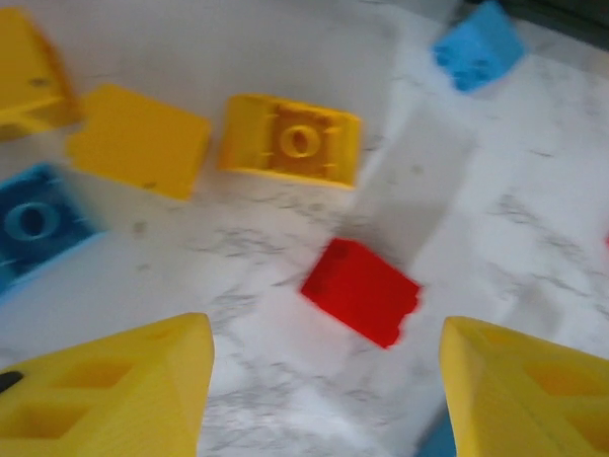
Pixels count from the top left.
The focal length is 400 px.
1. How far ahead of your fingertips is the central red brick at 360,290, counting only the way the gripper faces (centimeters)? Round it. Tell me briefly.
Approximately 6 centimetres.
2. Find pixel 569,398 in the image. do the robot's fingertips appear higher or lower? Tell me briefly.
In the image, the robot's fingertips appear higher than pixel 569,398.
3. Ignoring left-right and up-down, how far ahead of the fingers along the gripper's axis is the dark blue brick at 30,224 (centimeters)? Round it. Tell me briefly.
Still 5 centimetres.
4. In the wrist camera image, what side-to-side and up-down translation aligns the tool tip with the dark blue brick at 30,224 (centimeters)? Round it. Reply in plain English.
Needs 10 centimetres to the left and 0 centimetres up to point at the dark blue brick at 30,224.
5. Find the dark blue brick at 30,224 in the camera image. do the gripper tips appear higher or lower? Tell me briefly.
In the camera image, the gripper tips appear lower than the dark blue brick at 30,224.
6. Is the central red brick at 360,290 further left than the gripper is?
Nope.
